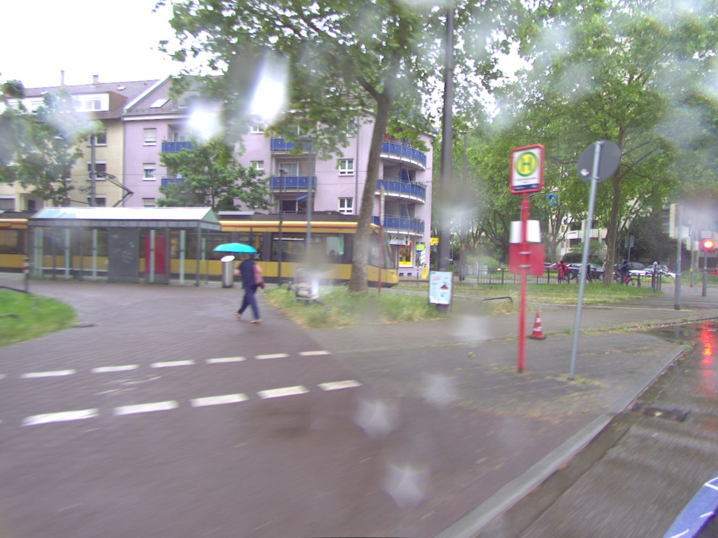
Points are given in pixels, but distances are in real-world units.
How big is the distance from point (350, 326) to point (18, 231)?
21692 millimetres

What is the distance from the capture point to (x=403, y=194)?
3444 cm

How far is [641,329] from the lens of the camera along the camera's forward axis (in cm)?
1017

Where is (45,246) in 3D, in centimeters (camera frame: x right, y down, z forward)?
(-1572, -110, 2241)

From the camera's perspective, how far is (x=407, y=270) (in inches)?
1443

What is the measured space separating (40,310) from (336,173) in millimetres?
25207

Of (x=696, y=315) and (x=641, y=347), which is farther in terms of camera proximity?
(x=696, y=315)

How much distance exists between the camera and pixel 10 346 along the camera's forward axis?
6.98 metres

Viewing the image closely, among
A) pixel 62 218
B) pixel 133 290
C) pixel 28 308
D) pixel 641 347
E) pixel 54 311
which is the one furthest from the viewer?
pixel 62 218

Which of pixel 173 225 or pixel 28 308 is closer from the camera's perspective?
pixel 28 308

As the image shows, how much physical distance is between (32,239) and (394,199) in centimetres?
2399

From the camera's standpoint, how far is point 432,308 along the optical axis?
11.9 m

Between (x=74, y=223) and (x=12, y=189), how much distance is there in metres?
27.8

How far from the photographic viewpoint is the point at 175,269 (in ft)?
68.6

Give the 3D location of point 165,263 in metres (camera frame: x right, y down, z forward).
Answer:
(-7.86, -0.21, 18.19)

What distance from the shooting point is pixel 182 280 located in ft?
58.8

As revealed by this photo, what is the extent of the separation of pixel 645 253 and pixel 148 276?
6088 centimetres

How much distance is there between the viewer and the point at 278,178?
33.1m

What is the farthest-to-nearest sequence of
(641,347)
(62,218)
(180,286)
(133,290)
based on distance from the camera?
1. (62,218)
2. (180,286)
3. (133,290)
4. (641,347)

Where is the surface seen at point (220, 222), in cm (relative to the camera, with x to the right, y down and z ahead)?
(-631, -205, 2034)

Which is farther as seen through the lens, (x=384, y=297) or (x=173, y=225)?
(x=173, y=225)

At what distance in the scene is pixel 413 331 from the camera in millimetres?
9196

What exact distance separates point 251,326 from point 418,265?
29.5 metres
